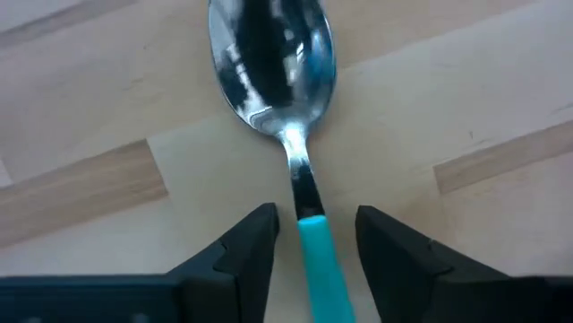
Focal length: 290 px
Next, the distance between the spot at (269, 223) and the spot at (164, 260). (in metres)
0.048

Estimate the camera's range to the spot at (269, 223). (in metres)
0.087

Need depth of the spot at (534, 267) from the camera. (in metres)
0.106

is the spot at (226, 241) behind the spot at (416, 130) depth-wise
no

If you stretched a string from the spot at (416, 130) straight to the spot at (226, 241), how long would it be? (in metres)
0.072

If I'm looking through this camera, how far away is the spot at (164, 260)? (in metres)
0.106

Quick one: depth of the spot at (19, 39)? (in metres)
0.096

